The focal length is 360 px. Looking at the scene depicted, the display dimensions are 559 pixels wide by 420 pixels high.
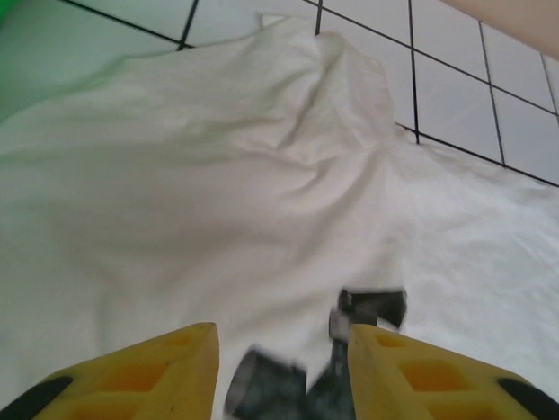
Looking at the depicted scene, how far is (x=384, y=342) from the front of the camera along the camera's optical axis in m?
0.079

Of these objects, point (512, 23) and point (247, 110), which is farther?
point (512, 23)

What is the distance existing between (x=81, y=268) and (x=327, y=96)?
207 millimetres

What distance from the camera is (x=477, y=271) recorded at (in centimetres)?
26.9

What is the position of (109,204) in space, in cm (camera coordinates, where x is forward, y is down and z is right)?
(19.0, -0.3, -9.1)

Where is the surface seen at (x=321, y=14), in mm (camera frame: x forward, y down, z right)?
(311, -171, 37)

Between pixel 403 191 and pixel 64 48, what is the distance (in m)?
0.247

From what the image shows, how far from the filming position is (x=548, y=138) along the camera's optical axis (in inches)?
14.71

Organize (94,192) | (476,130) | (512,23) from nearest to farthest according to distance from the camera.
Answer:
(94,192) < (476,130) < (512,23)

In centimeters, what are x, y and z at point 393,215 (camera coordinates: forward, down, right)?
(25.9, 0.4, 8.3)

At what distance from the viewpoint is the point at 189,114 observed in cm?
22.7

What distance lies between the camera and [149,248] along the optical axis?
0.189 m

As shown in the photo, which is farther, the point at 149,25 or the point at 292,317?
the point at 149,25

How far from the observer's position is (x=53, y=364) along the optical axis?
0.513 feet

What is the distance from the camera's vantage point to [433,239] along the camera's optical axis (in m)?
0.265

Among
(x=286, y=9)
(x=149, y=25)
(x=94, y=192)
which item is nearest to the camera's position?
(x=94, y=192)

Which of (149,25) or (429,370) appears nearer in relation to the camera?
(429,370)

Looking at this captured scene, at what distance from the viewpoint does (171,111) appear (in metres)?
0.223

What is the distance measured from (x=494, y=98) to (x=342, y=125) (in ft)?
0.661

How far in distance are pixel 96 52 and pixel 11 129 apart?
0.071 metres

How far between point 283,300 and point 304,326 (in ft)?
0.063

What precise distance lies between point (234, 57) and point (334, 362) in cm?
21.6

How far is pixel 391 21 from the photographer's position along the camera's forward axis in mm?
346
